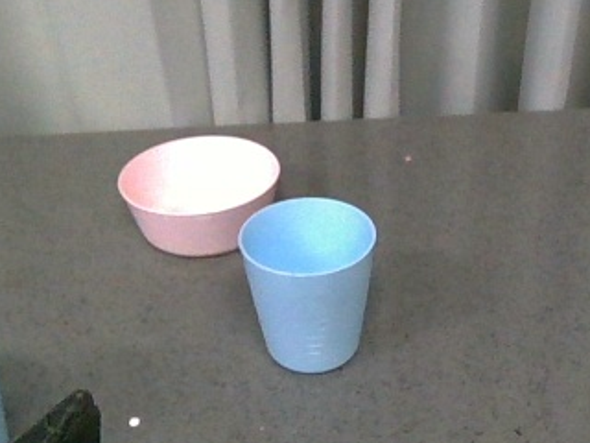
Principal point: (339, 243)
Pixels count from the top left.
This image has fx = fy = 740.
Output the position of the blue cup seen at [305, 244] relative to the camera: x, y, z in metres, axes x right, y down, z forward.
(-0.021, 0.001, 0.449)

